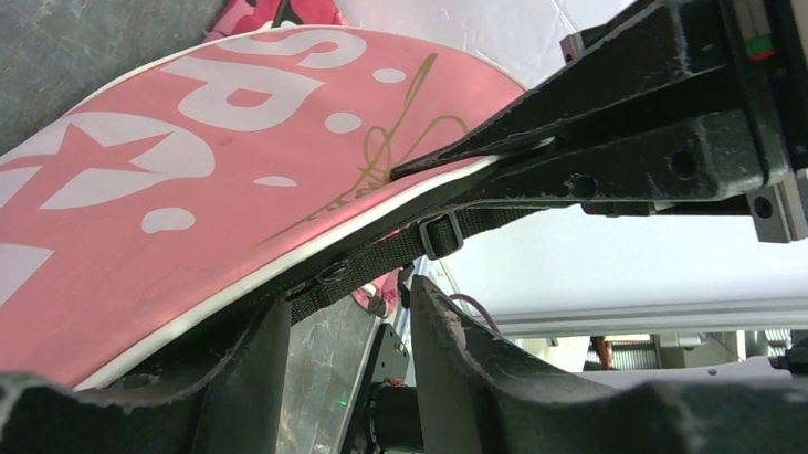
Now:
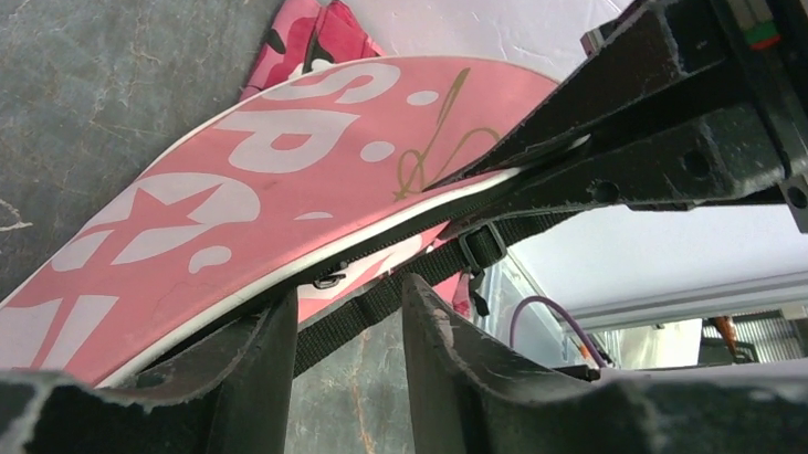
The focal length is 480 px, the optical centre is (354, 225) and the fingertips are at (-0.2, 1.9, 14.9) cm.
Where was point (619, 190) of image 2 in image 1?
[597, 186]
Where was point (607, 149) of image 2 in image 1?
[591, 145]
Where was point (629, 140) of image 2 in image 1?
[617, 137]
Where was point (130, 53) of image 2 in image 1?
out of view
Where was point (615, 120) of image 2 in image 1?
[599, 118]
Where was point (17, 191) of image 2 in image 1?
out of view
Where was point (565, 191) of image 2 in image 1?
[542, 183]
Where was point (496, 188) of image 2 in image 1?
[477, 174]
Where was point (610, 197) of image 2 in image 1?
[588, 192]
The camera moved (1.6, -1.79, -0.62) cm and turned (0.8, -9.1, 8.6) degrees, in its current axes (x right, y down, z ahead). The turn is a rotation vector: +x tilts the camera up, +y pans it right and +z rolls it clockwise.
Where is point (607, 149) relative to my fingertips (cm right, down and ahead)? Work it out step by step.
Match in image 1: (591, 145)
Lens distortion: small
Without the rotation = (591, 145) rotated by (-0.8, 9.1, -8.6) degrees = (677, 101)
Parallax in x = 677 - 607 = 70 px
Pixels from centre = 677 - 354 = 323 px
Depth = (focal length · move right - pixels from centre · move ahead) / parallax = (480 · 1.6 - 323 · (-0.62)) / 70 = (768 - (-200.26)) / 70 = 968.26 / 70 = 13.8 cm
Right of the camera = (x - centre x) · depth / focal length = (607 - 354) · 13.8 / 480 = 7.3 cm
Down from the camera = (y - centre y) · depth / focal length = (149 - 225) · 13.8 / 480 = -2.2 cm
From the fingertips = (right, down, depth) - fingertips = (7.3, -2.2, 13.8) - (-0.2, 1.9, 14.9) = (7.5, -4.1, -1.1) cm
Would the fingertips close on that exact spot? no
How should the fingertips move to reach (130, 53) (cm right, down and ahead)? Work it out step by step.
Match in image 1: out of view, so can't triangulate
Estimated depth ≈ 32.5 cm
Right of the camera ≈ -15.3 cm
Down from the camera ≈ -11.8 cm
From the fingertips = (right, down, depth) - fingertips = (-15.3, -11.8, 32.5) - (-0.2, 1.9, 14.9) = (-15.1, -13.7, 17.6) cm
Would the fingertips close on that exact spot? no
